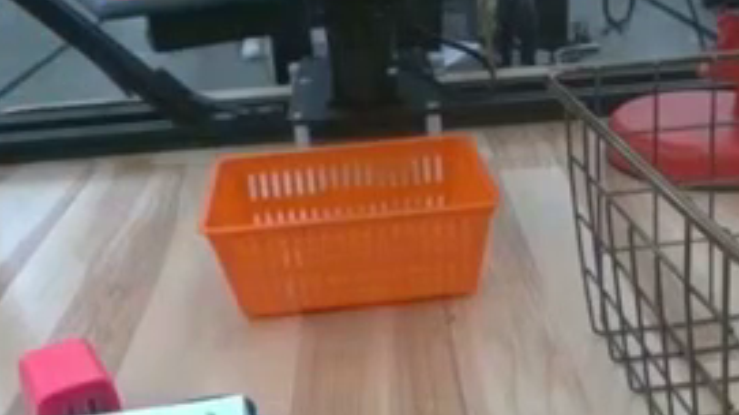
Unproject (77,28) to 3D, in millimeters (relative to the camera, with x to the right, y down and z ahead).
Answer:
(-228, -138, 730)

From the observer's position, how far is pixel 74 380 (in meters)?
0.368

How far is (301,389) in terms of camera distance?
0.404m

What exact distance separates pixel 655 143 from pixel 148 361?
35.1cm

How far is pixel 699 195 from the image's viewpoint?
1.904ft

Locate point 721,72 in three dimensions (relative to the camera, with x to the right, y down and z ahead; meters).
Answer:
(0.248, -0.094, 0.628)

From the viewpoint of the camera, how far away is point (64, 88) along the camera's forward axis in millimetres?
884

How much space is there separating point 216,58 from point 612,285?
27.36 inches

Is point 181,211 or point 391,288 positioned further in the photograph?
point 181,211

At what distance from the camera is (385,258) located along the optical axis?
452 mm

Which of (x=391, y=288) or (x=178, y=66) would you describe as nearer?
(x=391, y=288)

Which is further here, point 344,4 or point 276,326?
point 344,4

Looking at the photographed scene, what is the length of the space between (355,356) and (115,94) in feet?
1.639

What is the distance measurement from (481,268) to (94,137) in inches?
16.67

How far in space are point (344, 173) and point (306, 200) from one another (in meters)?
0.029

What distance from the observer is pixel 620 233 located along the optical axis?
0.534 meters

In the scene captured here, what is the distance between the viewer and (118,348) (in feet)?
1.492

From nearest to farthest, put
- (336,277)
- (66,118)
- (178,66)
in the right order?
(336,277) < (66,118) < (178,66)

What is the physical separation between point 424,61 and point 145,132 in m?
0.238

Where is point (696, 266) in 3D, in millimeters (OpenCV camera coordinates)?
(182, 32, 483)

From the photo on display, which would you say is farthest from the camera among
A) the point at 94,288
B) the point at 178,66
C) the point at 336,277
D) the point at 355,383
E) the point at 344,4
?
the point at 178,66

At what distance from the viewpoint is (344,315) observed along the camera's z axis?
467 millimetres

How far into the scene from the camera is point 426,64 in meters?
0.746
